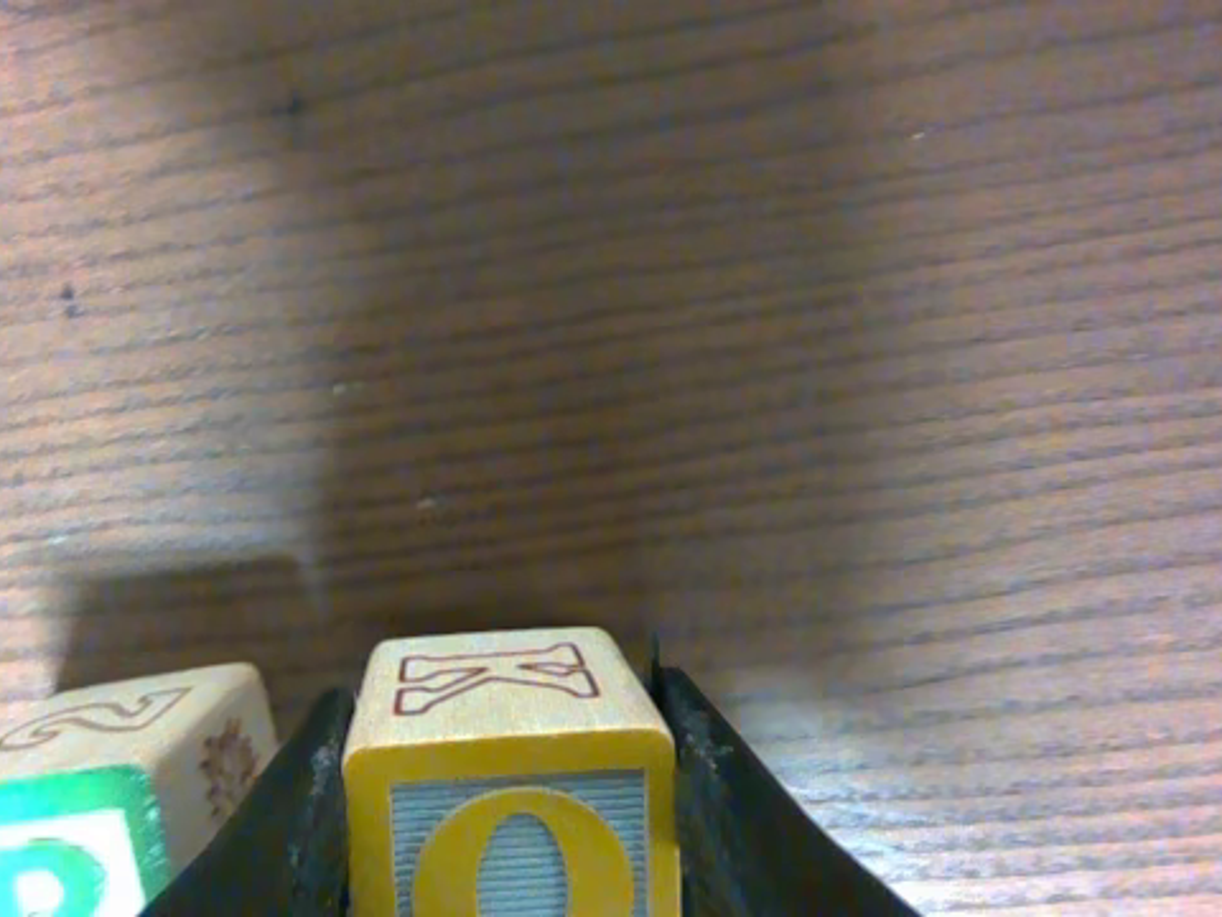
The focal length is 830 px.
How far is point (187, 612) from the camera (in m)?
0.11
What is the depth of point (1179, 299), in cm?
9.6
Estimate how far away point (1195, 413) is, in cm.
9.7
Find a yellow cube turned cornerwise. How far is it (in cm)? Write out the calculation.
Position in the image: (510, 760)
Endpoints: (344, 773), (673, 773)
Span in pixels = 673 - 344 = 329 px
Real span ≈ 3.0 cm
Distance = focal length · real span / span in pixels = 830 · 3.0 / 329 = 7.6 cm
